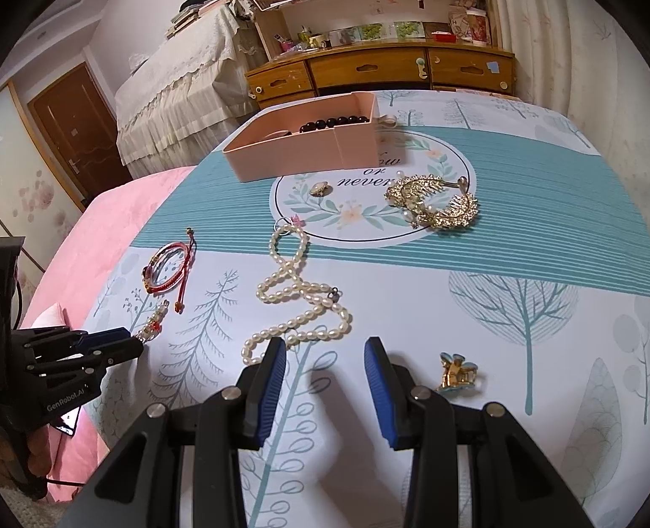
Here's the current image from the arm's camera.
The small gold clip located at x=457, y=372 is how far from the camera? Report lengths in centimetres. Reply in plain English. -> Estimated at 10.1 centimeters.
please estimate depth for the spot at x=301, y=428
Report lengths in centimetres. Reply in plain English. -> The camera is 11.5 centimeters from the spot at x=301, y=428.
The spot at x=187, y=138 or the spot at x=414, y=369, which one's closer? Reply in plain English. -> Going with the spot at x=414, y=369.
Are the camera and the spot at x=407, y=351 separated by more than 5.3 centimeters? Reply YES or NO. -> YES
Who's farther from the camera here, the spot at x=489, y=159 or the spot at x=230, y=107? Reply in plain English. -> The spot at x=230, y=107 is the more distant one.
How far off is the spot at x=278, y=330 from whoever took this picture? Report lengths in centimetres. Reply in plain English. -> About 15.5 centimeters from the camera.
